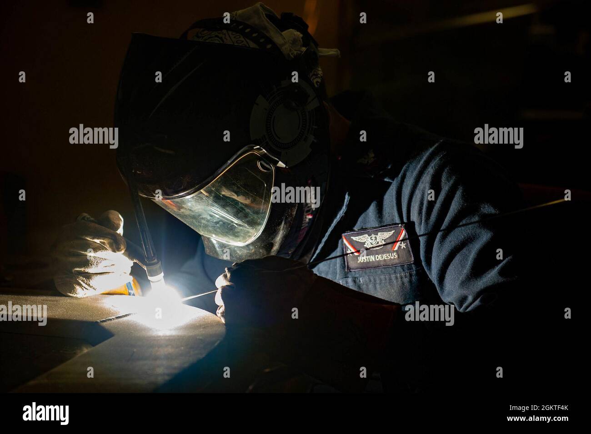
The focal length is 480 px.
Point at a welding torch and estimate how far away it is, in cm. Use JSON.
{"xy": [143, 234], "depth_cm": 63.3}
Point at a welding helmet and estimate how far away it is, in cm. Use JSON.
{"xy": [227, 134], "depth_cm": 62.9}
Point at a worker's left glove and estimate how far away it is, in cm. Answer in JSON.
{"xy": [262, 290], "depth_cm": 59.2}
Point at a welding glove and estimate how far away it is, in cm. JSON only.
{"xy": [308, 318], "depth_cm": 57.2}
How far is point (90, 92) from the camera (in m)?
0.959
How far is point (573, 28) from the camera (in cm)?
87.8
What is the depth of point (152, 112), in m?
0.608
